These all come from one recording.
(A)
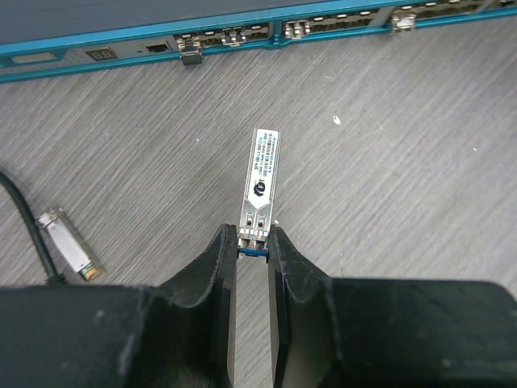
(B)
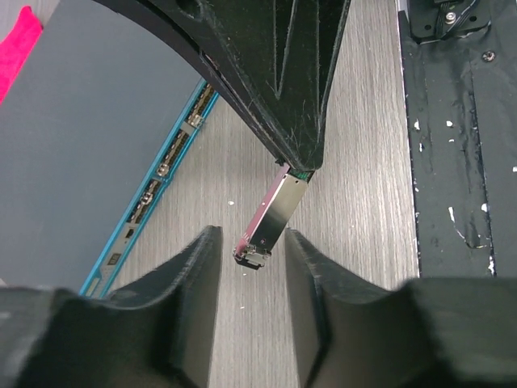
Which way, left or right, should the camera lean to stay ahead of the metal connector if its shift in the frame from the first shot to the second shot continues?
Right
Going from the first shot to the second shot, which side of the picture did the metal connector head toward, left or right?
Right
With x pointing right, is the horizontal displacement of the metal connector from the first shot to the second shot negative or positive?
Positive
